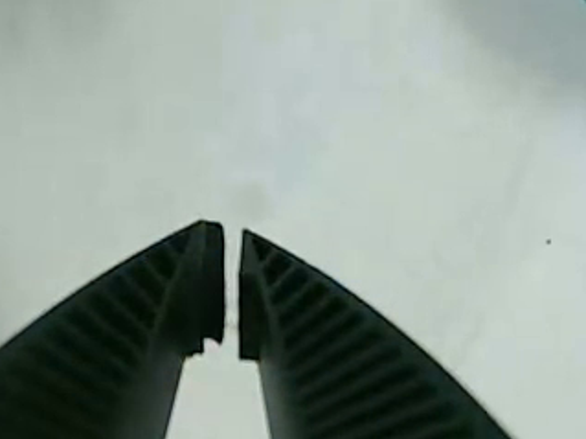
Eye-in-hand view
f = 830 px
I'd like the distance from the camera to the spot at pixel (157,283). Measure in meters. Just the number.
0.117
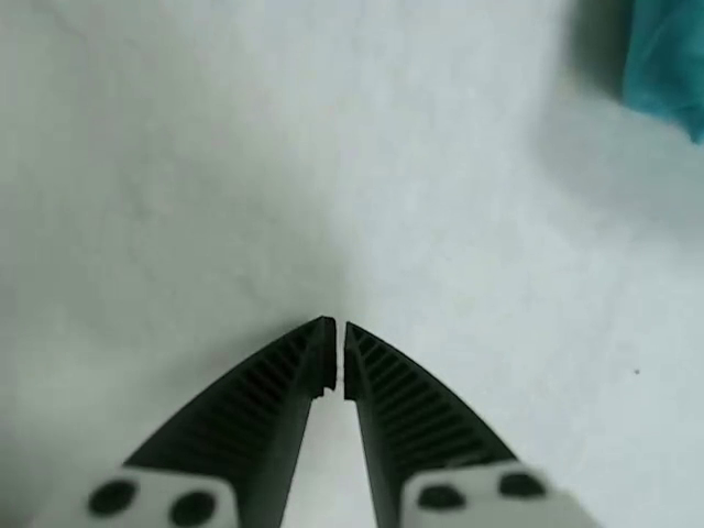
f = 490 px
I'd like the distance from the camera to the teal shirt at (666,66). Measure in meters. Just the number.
0.100
